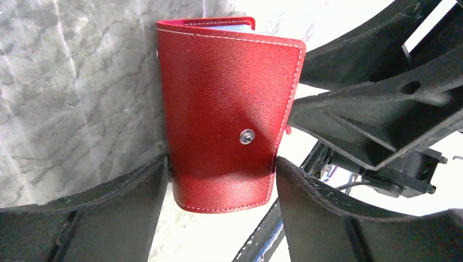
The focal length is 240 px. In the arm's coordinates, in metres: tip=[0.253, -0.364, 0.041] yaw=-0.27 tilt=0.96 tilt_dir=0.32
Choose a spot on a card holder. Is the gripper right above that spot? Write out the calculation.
Card holder: pixel (230, 71)
Going straight down, the gripper lands at: (221, 160)
Gap right in the picture ~ -0.009 m, after correcting for the viewing angle (in raw pixels, the point is right of the landing spot)
Gap up in the picture ~ 0.058 m
Picture right, in the arm's axes = (cos(yaw), sin(yaw)) = (cos(-0.27), sin(-0.27)) = (0.964, -0.267)
Picture up, in the arm's axes = (-sin(yaw), cos(yaw)) = (0.267, 0.964)
Move = gap right * picture right + gap up * picture up = -0.009 * (0.964, -0.267) + 0.058 * (0.267, 0.964) = (0.007, 0.058) m
Goal = tip + move = (0.253, -0.364) + (0.007, 0.058) = (0.260, -0.306) m
Distance to move = sqrt(0.007**2 + 0.058**2) = 0.058 m
Lined up (within 0.02 m)? 0.058 >= 0.02, so no
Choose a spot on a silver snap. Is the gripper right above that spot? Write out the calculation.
Silver snap: pixel (246, 136)
Going straight down, the gripper lands at: (221, 160)
Gap right in the picture ~ 0.000 m
Gap up in the picture ~ 0.023 m
Picture right, in the arm's axes = (cos(yaw), sin(yaw)) = (cos(-0.27), sin(-0.27)) = (0.964, -0.267)
Picture up, in the arm's axes = (-sin(yaw), cos(yaw)) = (0.267, 0.964)
Move = gap right * picture right + gap up * picture up = 0.000 * (0.964, -0.267) + 0.023 * (0.267, 0.964) = (0.006, 0.022) m
Goal = tip + move = (0.253, -0.364) + (0.006, 0.022) = (0.259, -0.342) m
Distance to move = sqrt(0.006**2 + 0.022**2) = 0.023 m
Lined up (within 0.02 m)? 0.023 >= 0.02, so no
